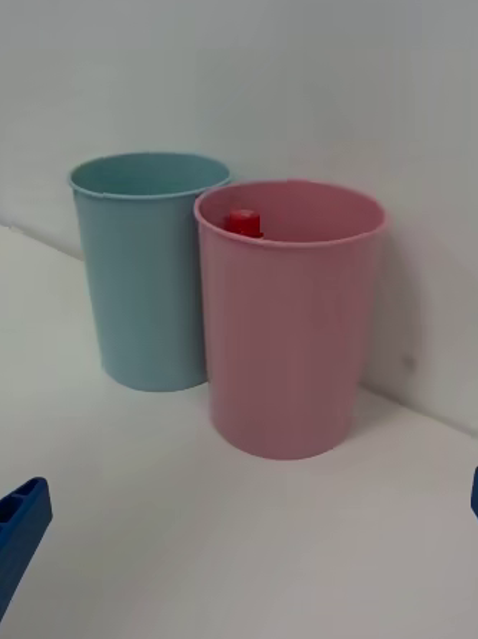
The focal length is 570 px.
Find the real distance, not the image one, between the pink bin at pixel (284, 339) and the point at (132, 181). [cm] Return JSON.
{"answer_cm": 29.2}
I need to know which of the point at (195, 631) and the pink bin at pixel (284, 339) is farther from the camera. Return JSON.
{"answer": "pink bin at pixel (284, 339)"}
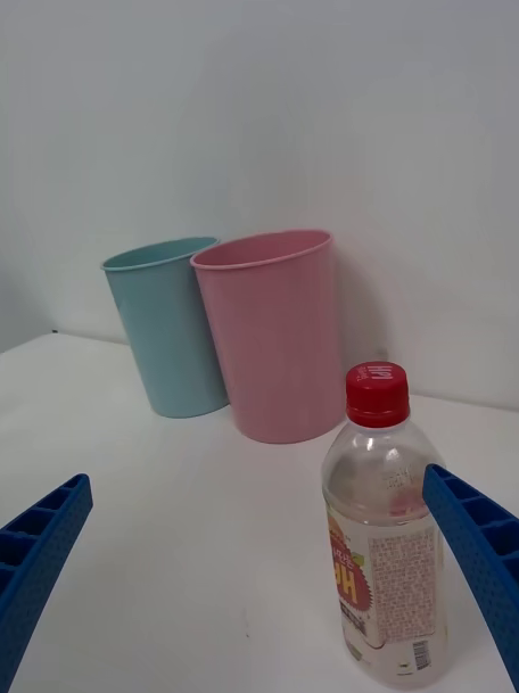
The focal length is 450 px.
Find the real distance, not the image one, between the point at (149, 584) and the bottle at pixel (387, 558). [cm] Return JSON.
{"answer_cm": 23.8}
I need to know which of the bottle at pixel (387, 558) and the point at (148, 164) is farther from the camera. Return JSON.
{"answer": "point at (148, 164)"}
